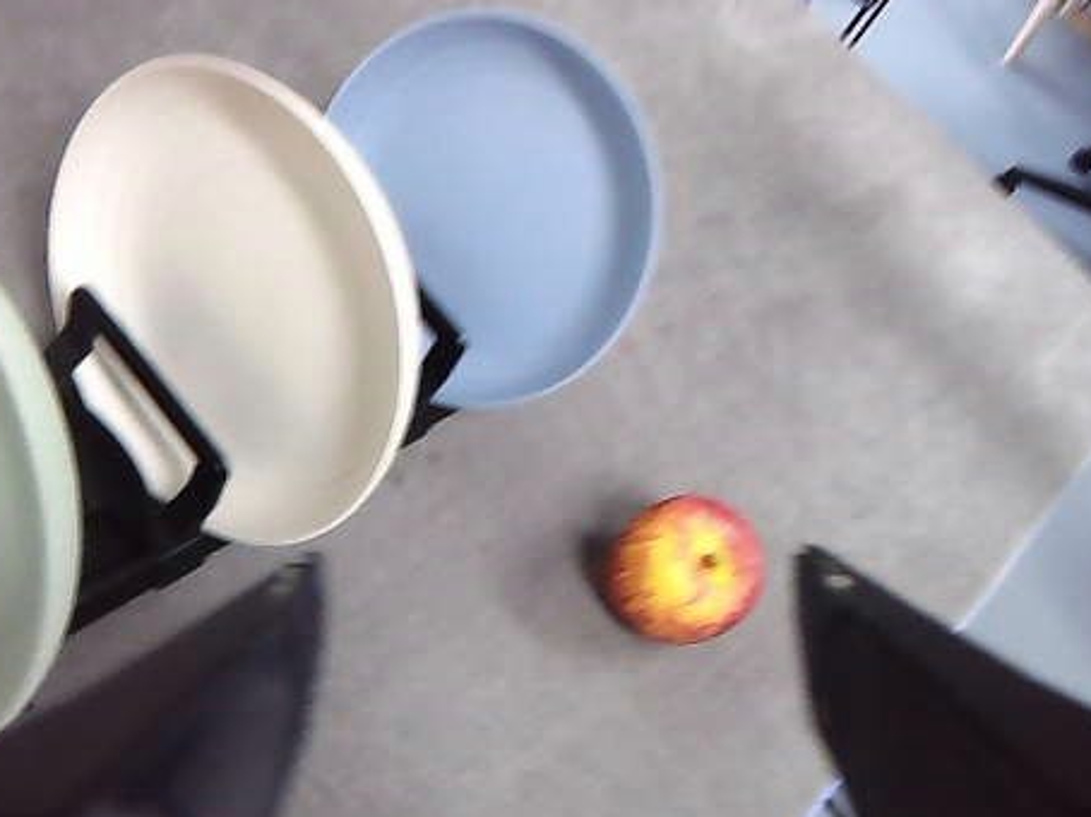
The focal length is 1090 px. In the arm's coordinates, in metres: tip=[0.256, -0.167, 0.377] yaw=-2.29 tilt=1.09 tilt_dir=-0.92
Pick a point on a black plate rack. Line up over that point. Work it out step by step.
Black plate rack: at (145, 544)
Where the gripper would land: below the picture
Error right in the picture ≈ -0.064 m
Error up in the picture ≈ 0.179 m
Picture right, in the arm's axes = (cos(yaw), sin(yaw)) = (cos(-2.29), sin(-2.29)) = (-0.659, -0.752)
Picture up, in the arm's axes = (-sin(yaw), cos(yaw)) = (0.752, -0.659)
Move = error right × picture right + error up × picture up = -0.064 × (-0.659, -0.752) + 0.179 × (0.752, -0.659) = (0.177, -0.070) m
Goal = tip + move = (0.256, -0.167) + (0.177, -0.070) = (0.433, -0.237) m
Length of the move = √(0.177² + (-0.070)²) = 0.190 m
Lined up before moving (within 0.02 m)? 0.190 ≥ 0.02, so no
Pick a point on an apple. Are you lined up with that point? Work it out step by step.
Apple: at (683, 568)
Where the gripper would land: below the picture
Error right in the picture ≈ 0.177 m
Error up in the picture ≈ 0.195 m
Picture right, in the arm's axes = (cos(yaw), sin(yaw)) = (cos(-2.29), sin(-2.29)) = (-0.659, -0.752)
Picture up, in the arm's axes = (-sin(yaw), cos(yaw)) = (0.752, -0.659)
Move = error right × picture right + error up × picture up = 0.177 × (-0.659, -0.752) + 0.195 × (0.752, -0.659) = (0.030, -0.262) m
Goal = tip + move = (0.256, -0.167) + (0.030, -0.262) = (0.286, -0.429) m
Length of the move = √(0.030² + (-0.262)²) = 0.264 m
Lined up (within 0.02 m)? 0.264 ≥ 0.02, so no
